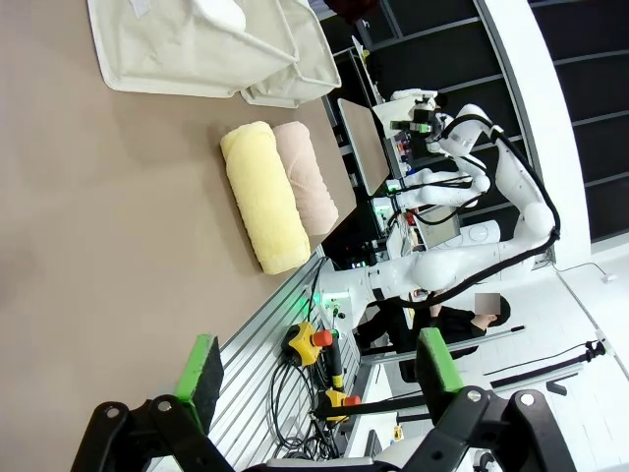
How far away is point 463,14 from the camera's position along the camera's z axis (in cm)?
374.5

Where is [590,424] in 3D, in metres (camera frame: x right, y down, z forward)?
(2.282, 1.508, 2.008)

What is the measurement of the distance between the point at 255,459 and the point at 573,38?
554.5 cm

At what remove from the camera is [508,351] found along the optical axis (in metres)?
3.226

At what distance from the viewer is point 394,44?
414.1 centimetres

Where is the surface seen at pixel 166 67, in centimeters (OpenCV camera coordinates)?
(-15.8, -18.7, 32.9)

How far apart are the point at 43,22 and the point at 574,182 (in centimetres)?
536.0

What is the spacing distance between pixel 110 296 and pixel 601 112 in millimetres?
5623

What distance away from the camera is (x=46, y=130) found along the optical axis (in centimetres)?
23.6

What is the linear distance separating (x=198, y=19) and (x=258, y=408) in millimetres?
643

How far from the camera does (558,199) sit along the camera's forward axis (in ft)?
13.295

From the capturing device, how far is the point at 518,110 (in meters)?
3.952

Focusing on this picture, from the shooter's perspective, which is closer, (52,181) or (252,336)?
(52,181)

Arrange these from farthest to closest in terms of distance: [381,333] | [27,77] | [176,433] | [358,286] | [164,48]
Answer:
[381,333], [358,286], [164,48], [27,77], [176,433]

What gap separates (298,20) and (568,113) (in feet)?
15.439

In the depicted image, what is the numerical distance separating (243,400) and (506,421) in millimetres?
600

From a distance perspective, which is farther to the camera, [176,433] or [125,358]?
[125,358]

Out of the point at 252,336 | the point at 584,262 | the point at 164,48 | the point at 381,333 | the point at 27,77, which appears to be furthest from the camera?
the point at 584,262

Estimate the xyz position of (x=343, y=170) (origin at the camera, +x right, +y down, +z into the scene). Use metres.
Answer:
(0.094, -0.225, 1.112)

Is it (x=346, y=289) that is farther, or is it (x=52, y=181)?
(x=346, y=289)

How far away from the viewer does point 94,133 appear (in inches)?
11.40

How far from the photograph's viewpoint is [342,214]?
0.973 m

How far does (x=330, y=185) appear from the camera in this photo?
0.949m
